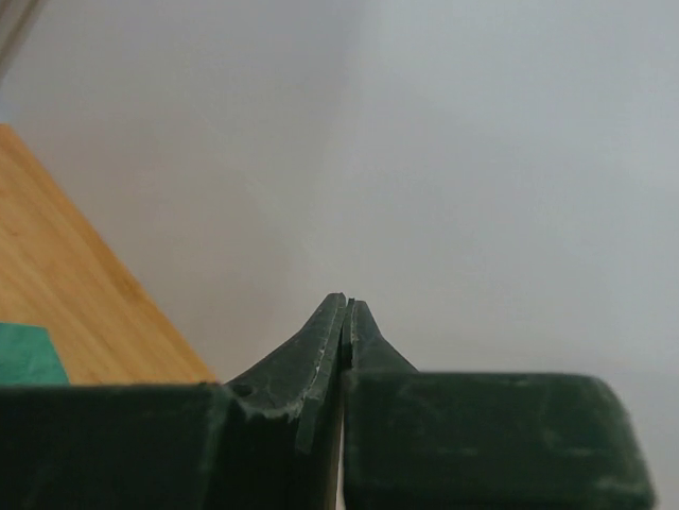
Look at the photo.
How far does the camera sit from the spot at pixel x=424, y=29? (Unit: centimeters)
Answer: 42.8
Checking: how far is the spot at pixel x=352, y=332 from my camera right now? (Unit: centimeters)
Answer: 10.9
I need the actual distance from the spot at pixel x=399, y=74 to the spot at pixel x=641, y=149, not the on-screen one. (Unit: centimeters)
Answer: 23.7
